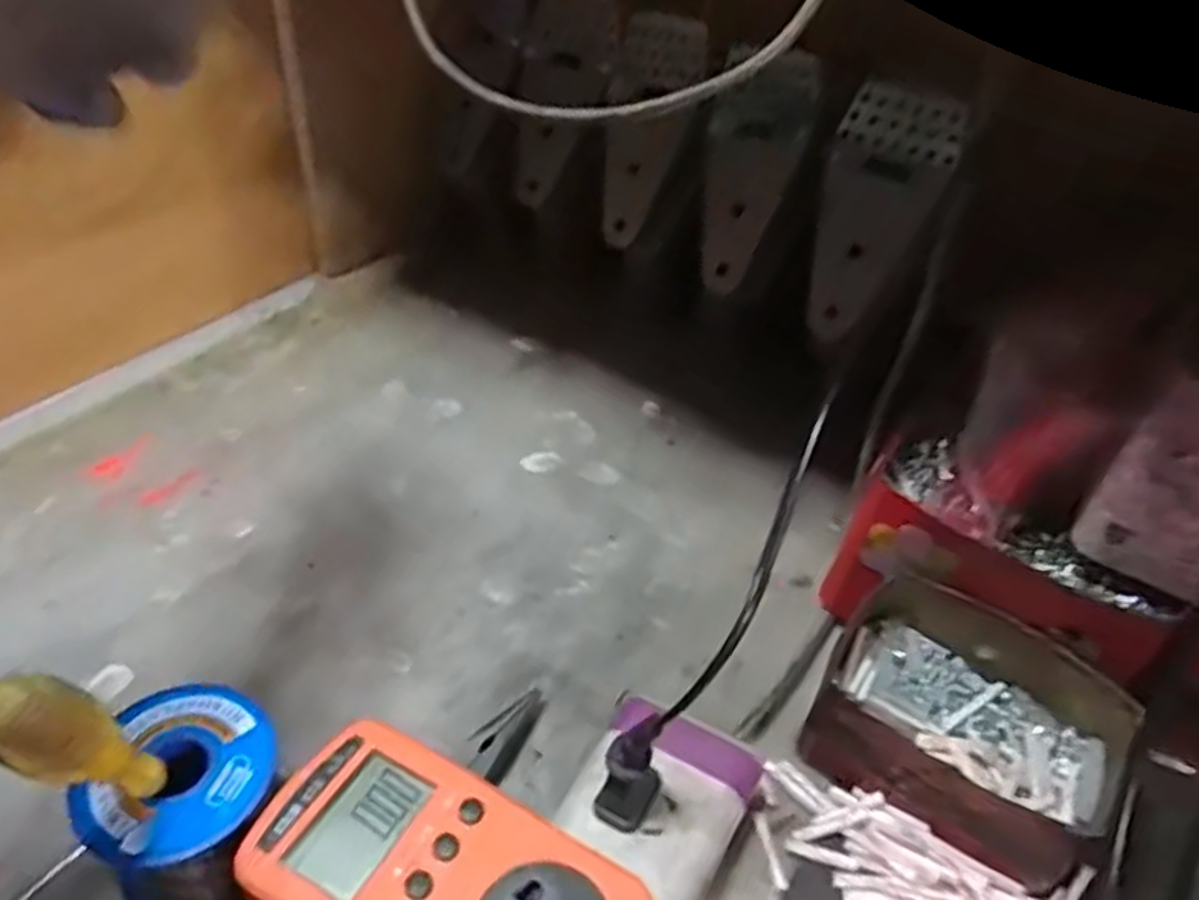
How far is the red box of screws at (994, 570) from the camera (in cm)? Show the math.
Edges: (842, 532), (1134, 686)
Actual size ≈ 15.2 cm
Size in the image = √((1134 - 842)² + (686 - 532)²) = 330 px
Focal length ≈ 860 px
Depth = focal length · actual size / size in the image = 860 · 15.2 / 330 = 39.6 cm
